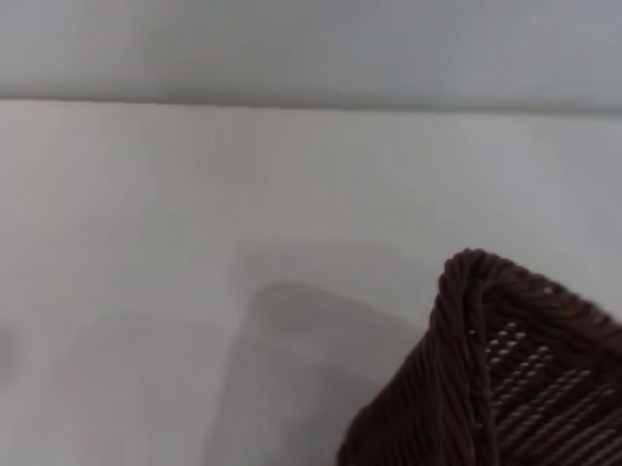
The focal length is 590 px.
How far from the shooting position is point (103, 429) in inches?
9.68

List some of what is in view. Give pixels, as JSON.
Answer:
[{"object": "basket", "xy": [505, 369]}]

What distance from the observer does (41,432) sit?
0.787ft

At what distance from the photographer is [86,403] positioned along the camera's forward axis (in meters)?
0.251

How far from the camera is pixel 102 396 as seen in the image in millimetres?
254
